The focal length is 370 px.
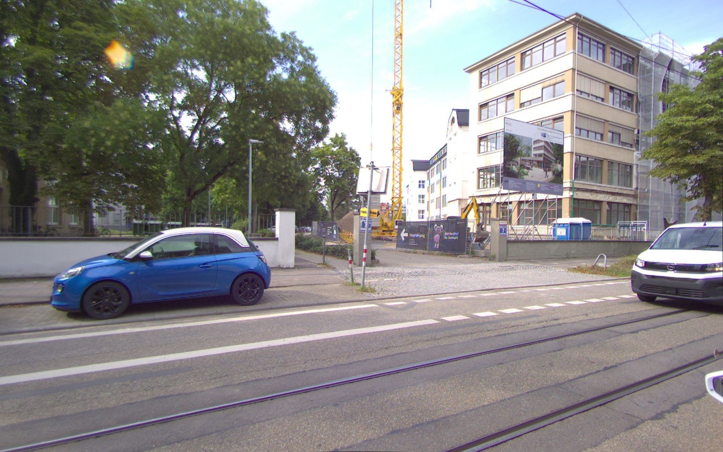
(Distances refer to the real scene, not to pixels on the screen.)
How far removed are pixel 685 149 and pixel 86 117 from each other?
94.4 feet

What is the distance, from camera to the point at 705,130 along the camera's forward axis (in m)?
17.6

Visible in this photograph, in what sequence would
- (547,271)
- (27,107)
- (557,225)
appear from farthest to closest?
(557,225) → (27,107) → (547,271)

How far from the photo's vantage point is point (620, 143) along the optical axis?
40.0m

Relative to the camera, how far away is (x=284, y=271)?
11131mm

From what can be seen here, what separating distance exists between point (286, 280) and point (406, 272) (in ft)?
13.6

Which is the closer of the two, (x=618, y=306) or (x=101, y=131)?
(x=618, y=306)

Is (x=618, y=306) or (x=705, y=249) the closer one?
(x=618, y=306)

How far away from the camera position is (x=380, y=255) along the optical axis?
17542 mm

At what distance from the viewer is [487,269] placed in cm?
1399

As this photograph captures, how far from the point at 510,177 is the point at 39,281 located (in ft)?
61.0

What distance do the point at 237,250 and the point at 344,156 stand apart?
35.9 meters

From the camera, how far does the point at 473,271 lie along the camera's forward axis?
13258 millimetres

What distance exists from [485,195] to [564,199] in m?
9.73

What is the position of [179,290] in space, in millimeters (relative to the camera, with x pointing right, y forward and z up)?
(-3341, 6701, -1075)

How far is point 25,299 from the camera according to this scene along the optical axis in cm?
702

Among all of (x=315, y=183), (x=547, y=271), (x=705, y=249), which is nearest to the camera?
(x=705, y=249)

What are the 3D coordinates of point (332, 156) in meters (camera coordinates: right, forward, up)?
(-3.98, 46.62, 8.78)

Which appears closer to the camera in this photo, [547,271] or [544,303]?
[544,303]

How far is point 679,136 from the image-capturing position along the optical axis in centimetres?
1853

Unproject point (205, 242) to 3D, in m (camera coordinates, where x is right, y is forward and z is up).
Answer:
(-3.02, 7.04, -0.24)

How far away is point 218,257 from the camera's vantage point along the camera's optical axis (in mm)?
7047

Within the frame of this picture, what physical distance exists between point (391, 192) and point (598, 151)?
21664mm
